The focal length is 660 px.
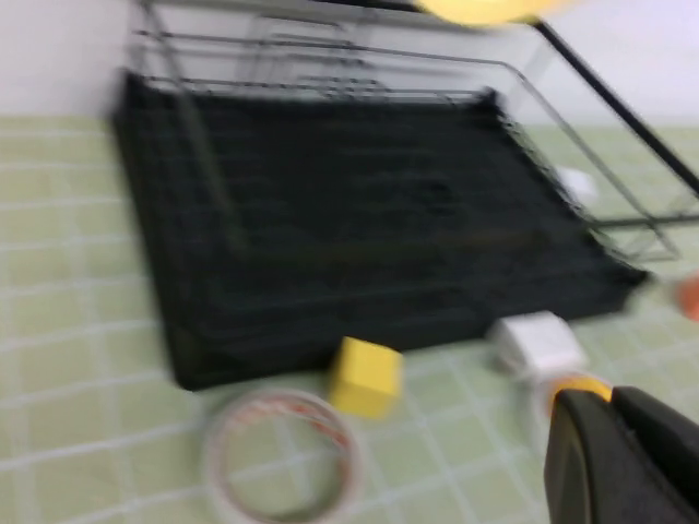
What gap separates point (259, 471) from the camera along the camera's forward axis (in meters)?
0.406

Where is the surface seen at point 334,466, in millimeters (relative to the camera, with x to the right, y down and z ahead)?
(-7, 125, 423)

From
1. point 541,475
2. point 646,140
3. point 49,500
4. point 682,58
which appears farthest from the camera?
point 682,58

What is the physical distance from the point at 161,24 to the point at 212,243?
0.676 feet

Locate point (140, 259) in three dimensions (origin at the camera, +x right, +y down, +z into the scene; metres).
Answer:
(-0.154, -0.009, 0.498)

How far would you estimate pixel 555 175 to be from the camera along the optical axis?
70.6 cm

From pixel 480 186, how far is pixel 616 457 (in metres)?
0.596

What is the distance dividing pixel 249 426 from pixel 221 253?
0.446 feet

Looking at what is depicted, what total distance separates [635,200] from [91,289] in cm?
63.8

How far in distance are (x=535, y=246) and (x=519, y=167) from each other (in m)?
0.131

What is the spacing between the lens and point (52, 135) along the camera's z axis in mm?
559

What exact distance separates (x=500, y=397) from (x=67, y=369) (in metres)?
0.311

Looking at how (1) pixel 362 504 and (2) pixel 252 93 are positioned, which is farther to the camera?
(2) pixel 252 93

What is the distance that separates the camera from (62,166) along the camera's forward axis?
1.769 ft

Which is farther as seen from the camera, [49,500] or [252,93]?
[252,93]

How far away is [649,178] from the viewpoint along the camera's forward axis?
85.9cm

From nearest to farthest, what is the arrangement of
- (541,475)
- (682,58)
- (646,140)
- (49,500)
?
1. (49,500)
2. (541,475)
3. (646,140)
4. (682,58)

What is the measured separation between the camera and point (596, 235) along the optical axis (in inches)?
25.64

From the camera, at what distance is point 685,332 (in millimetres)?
647

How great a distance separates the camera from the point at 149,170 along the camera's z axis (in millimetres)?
522

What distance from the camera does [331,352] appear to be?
46.5 centimetres

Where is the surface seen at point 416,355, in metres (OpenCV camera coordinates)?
(0.056, 0.066, 0.513)

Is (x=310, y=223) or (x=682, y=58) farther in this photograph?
(x=682, y=58)
